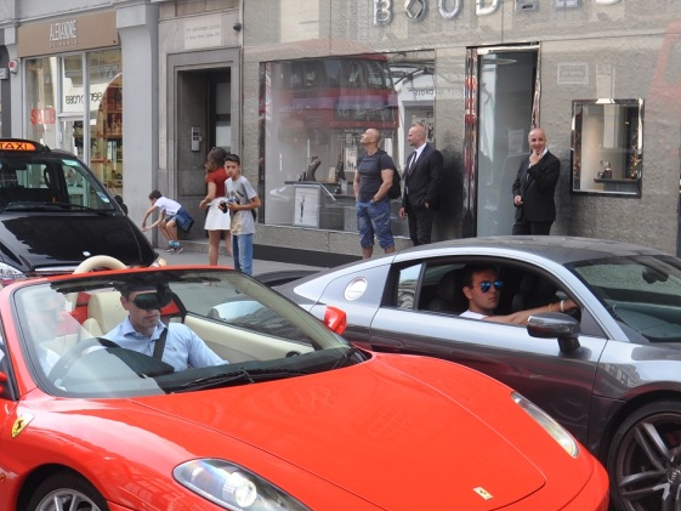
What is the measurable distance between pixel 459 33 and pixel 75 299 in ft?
38.2

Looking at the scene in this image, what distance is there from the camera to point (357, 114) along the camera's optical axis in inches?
703

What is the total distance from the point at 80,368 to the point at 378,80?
13.2 meters

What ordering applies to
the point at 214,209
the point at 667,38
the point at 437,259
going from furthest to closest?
the point at 214,209
the point at 667,38
the point at 437,259

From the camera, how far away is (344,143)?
1818 centimetres

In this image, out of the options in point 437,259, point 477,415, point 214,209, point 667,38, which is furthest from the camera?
point 214,209

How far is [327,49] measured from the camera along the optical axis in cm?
1816

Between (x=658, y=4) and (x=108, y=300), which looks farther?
(x=658, y=4)

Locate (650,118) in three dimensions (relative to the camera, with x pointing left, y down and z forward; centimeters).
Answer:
(-342, -152, 1363)

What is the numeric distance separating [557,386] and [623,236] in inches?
330

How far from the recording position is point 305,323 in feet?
17.6

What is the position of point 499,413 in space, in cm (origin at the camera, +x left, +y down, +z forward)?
(-61, 60, 469)

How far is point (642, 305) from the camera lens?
620 centimetres

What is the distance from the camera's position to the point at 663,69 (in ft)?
44.3

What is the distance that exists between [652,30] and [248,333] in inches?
381

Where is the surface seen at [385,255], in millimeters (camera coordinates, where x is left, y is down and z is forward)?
(-272, 1, 7453)

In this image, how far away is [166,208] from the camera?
15308 mm

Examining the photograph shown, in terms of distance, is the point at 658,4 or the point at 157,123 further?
the point at 157,123

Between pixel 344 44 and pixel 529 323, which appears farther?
pixel 344 44

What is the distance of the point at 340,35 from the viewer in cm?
1791

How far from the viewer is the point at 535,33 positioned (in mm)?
14856

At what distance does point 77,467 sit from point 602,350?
2.83 m

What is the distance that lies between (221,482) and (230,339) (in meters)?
1.34
